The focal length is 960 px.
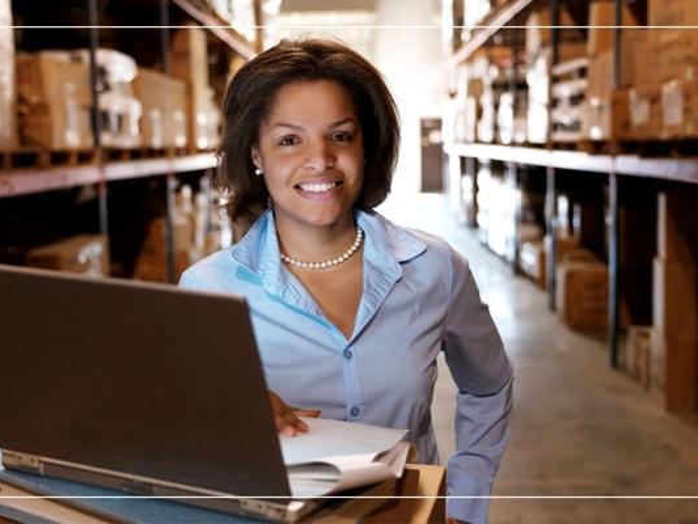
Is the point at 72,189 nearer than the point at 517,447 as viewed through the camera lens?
No

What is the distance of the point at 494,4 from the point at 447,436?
231 inches

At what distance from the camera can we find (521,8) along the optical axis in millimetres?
6467

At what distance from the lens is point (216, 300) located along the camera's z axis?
636mm

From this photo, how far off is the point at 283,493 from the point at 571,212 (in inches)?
242

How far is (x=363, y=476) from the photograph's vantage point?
77 cm

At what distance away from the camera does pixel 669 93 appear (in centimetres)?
364

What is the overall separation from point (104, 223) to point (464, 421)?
3483 millimetres

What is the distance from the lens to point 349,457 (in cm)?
78

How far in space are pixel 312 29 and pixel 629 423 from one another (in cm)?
297

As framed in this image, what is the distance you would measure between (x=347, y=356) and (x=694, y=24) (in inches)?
106

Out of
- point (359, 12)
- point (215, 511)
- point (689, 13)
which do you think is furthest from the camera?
point (689, 13)

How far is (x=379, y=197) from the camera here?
1319 mm

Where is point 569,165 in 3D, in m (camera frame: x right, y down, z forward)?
(1.23, -0.54, 5.37)

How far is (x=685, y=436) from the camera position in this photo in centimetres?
371

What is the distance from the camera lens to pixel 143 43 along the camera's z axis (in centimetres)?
644

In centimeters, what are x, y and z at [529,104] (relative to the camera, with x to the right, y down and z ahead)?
(124, -108, 658)

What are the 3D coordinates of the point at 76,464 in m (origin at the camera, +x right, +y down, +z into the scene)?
(-0.24, 0.18, 0.84)

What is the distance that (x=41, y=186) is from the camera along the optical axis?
3619 mm

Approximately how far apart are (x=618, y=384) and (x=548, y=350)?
0.65 meters

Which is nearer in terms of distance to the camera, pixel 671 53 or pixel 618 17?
pixel 671 53

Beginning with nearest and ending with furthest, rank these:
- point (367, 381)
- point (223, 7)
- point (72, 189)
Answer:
point (367, 381) < point (72, 189) < point (223, 7)

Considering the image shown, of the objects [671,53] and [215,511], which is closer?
[215,511]
